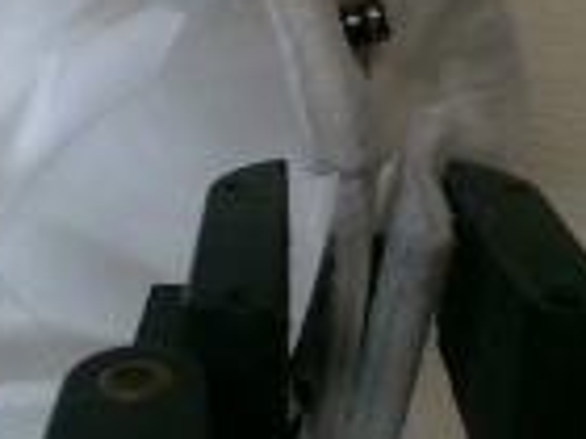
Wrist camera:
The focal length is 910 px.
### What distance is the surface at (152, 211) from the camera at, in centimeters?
15.6

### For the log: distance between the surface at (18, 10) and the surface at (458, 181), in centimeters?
9.7

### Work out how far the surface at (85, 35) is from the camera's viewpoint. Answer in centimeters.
16.1

